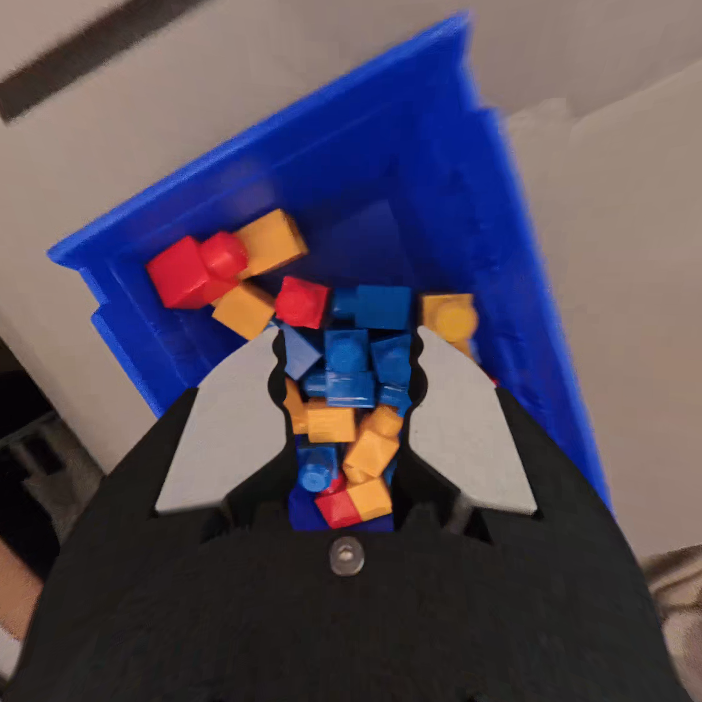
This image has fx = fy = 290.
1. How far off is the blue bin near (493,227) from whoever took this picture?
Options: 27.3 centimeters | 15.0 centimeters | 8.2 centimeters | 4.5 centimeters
15.0 centimeters
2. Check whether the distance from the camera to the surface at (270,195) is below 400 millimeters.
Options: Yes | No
Yes
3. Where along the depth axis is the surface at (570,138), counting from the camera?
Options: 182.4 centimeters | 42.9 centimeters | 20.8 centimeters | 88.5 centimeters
20.8 centimeters
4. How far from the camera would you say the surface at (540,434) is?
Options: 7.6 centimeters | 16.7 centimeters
7.6 centimeters
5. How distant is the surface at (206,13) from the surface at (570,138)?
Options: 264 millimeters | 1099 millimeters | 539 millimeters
264 millimeters
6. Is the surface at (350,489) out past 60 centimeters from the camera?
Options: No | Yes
No
